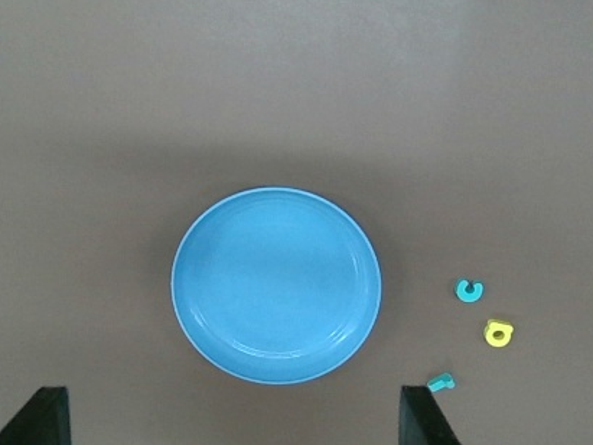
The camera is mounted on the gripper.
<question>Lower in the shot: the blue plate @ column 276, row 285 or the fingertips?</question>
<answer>In the shot, the fingertips appear lower than the blue plate @ column 276, row 285.</answer>
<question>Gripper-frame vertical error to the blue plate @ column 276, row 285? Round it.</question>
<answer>For the arm to point straight at the blue plate @ column 276, row 285, its up/down shift in the tool frame is 7cm down.</answer>
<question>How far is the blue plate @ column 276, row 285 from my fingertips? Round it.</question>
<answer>The distance separating the blue plate @ column 276, row 285 from the fingertips is 39cm.</answer>
